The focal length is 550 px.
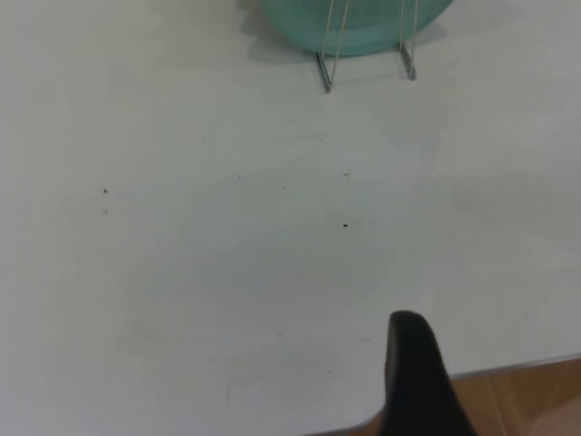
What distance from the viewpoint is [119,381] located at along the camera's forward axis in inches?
16.39

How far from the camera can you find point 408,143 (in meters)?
0.51

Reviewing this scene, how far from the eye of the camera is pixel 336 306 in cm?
43.8

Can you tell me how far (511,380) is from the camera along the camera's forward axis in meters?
0.41

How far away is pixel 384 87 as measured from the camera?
1.764 feet

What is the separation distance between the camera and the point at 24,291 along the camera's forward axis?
452 millimetres

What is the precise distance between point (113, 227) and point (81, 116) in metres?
0.13

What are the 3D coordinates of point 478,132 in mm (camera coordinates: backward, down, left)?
(-511, -85, -166)

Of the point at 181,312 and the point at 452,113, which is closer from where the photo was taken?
the point at 181,312

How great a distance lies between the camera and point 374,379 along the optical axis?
0.41 metres

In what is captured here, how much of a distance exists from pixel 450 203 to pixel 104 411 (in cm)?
31.9

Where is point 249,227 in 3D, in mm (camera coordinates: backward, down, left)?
(-472, 2, 41)

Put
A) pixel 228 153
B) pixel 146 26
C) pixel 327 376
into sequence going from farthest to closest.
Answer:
pixel 146 26 > pixel 228 153 > pixel 327 376

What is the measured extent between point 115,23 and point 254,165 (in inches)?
9.14

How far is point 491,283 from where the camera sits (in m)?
0.44

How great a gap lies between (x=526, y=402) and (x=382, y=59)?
33.9 cm

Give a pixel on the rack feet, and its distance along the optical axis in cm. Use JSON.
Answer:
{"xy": [324, 74], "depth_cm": 54.4}

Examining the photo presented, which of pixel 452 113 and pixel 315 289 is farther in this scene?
pixel 452 113
